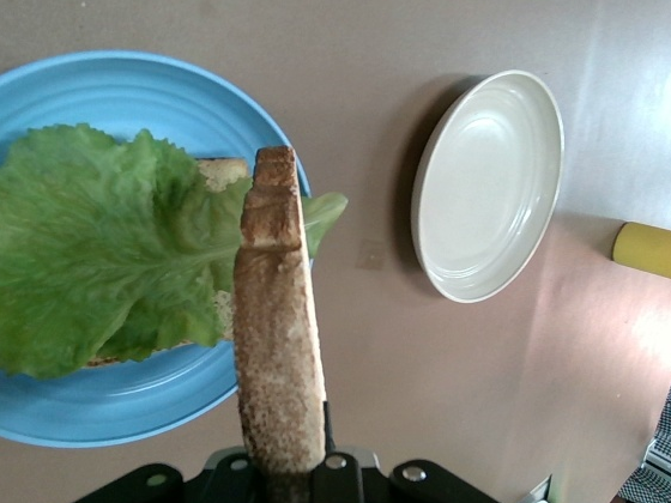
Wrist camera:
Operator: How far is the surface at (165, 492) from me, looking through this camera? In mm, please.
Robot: 105
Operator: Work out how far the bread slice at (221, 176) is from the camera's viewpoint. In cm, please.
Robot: 25.1
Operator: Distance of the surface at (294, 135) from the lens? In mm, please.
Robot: 295
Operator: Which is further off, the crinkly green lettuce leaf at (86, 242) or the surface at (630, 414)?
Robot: surface at (630, 414)
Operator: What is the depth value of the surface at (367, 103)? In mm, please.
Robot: 324
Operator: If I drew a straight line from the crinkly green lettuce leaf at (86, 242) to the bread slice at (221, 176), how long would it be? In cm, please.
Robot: 7.7
